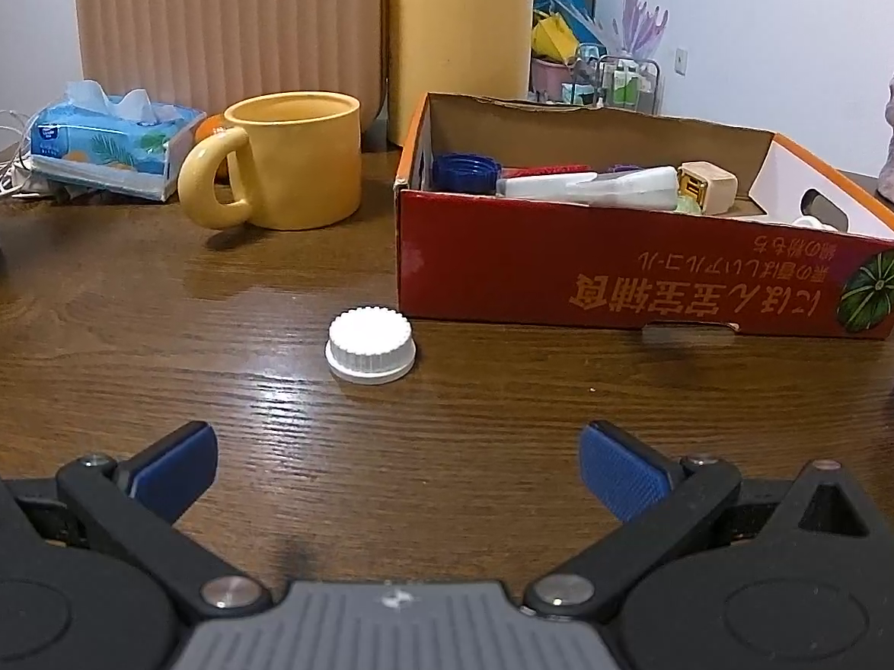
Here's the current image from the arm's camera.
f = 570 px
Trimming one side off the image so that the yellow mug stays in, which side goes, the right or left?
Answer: right
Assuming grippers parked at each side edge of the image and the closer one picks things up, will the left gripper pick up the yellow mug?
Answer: yes
